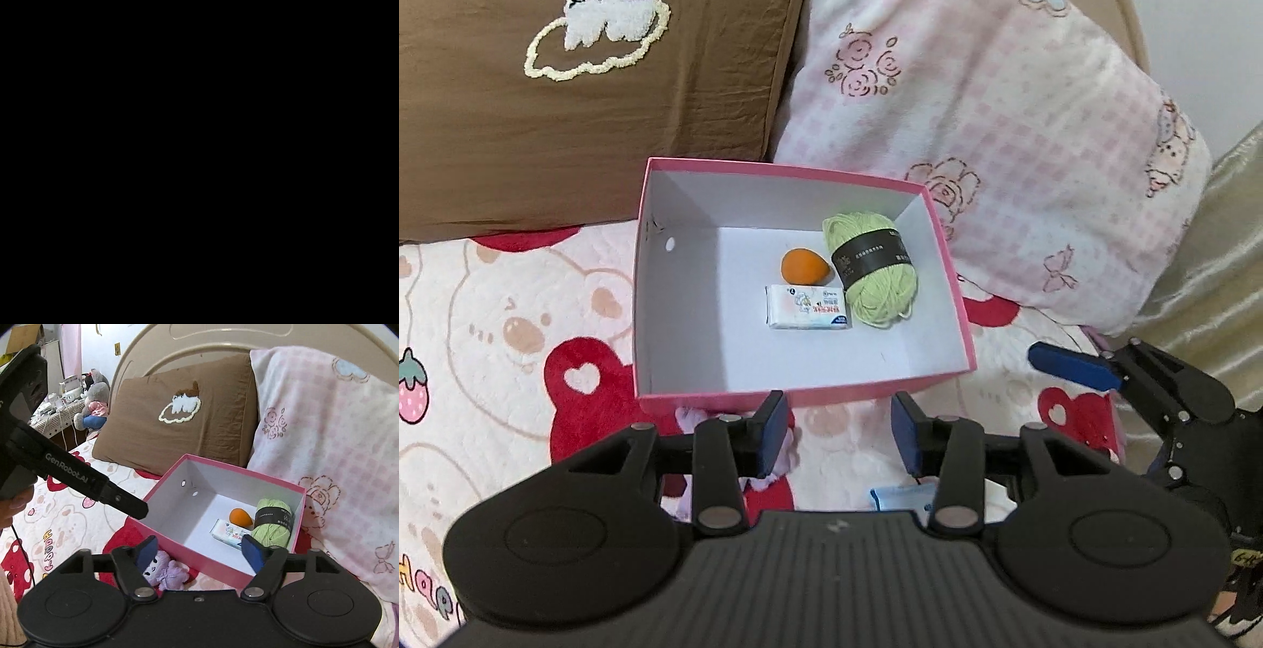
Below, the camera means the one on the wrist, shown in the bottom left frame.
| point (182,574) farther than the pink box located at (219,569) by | 5.0 centimetres |
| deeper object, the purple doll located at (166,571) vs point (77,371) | Point (77,371) |
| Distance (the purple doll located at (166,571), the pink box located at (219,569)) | 11.1 centimetres |
